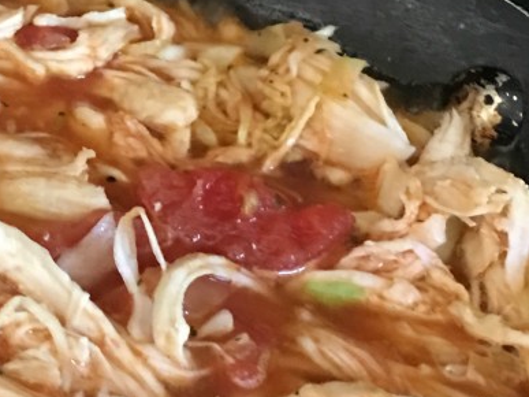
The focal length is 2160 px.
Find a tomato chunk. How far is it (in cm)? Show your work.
Position in the image: (238, 219)
Edges: (138, 195), (350, 241)
Apparent size = sqrt((350 - 138)**2 + (241 - 195)**2) = 217 px
Real size ~ 4.8 cm
Distance from the camera = focal length * real size / apparent size = 2160 * 4.8 / 217 = 47.8 cm
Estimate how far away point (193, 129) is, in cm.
49.9
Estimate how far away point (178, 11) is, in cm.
52.9
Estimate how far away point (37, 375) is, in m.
0.431
